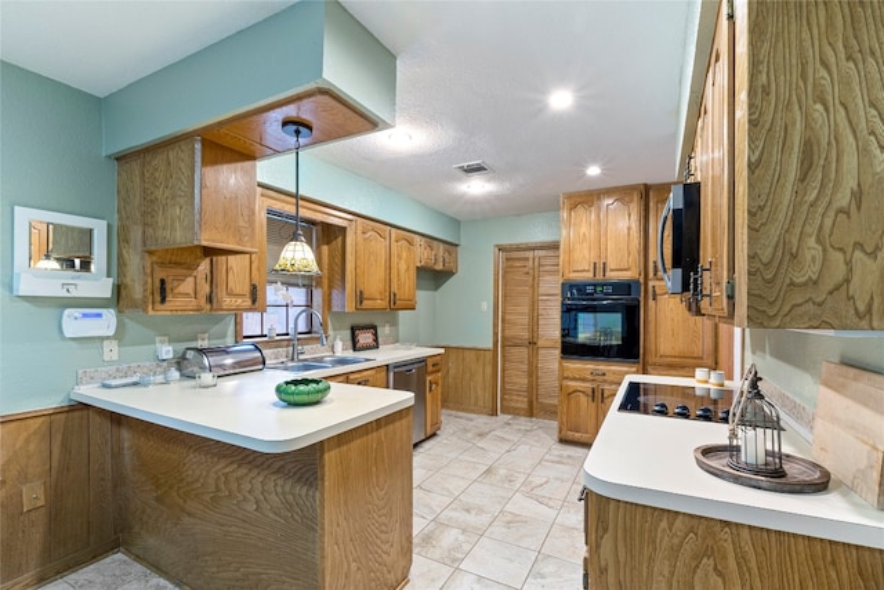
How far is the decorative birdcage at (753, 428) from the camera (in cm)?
106.2
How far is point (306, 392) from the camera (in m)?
1.746
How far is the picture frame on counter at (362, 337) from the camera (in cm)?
398.8
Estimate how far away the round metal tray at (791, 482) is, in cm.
99.8
